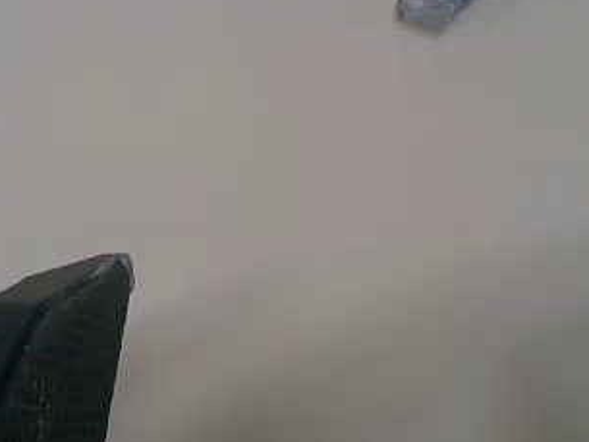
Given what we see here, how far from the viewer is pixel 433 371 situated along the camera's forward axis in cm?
12.7

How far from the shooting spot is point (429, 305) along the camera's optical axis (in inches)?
5.25

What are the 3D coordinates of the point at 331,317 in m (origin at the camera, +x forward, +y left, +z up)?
(0.131, -0.006, -0.016)

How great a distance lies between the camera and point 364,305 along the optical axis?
0.436 feet

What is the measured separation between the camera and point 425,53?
17.2cm

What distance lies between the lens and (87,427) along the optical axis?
0.09m

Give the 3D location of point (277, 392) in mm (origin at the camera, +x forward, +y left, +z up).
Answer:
(120, 3, -27)

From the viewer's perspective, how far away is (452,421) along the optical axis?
0.402ft

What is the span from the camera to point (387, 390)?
0.12 m

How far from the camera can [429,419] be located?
4.83 inches

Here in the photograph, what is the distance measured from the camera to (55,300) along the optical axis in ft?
0.26
